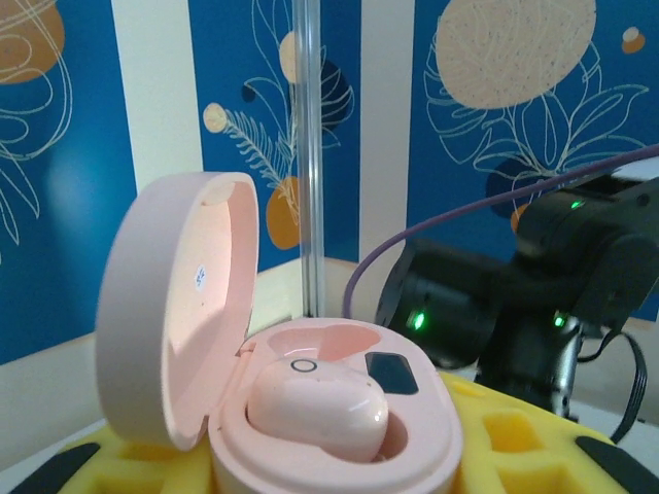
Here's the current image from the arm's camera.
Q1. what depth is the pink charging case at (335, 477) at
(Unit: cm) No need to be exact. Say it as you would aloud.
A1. five centimetres

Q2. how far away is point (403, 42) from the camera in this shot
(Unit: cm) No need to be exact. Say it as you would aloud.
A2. seventy-four centimetres

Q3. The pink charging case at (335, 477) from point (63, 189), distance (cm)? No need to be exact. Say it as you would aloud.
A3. sixty-one centimetres

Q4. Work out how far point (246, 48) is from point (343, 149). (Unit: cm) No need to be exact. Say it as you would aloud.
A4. twenty-seven centimetres

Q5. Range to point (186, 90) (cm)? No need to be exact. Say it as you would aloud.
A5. sixty-six centimetres

